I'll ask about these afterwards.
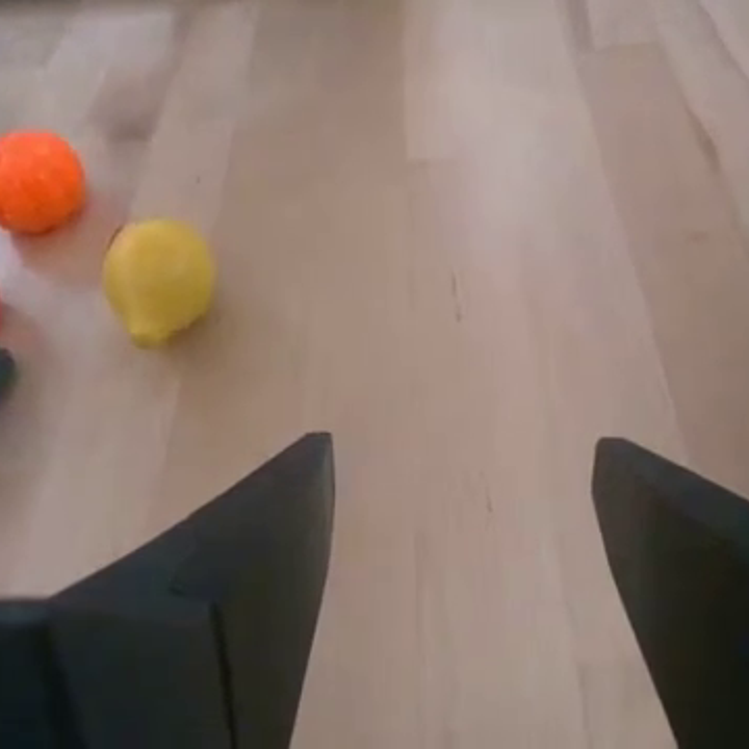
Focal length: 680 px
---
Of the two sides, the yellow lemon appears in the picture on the left.
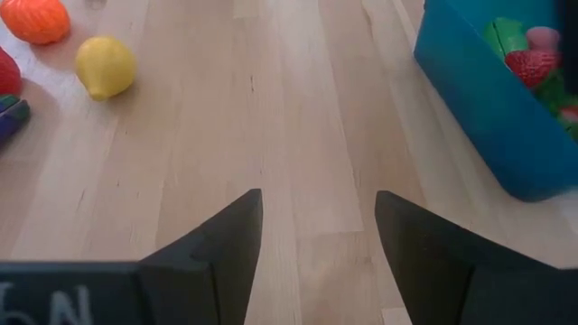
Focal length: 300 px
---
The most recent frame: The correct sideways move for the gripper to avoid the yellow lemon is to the right.
